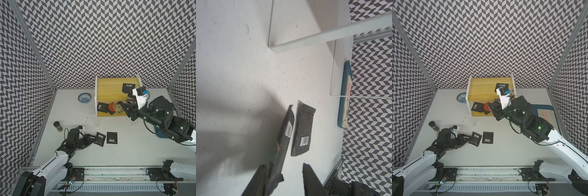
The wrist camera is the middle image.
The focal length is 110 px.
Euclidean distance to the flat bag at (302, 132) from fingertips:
126 mm
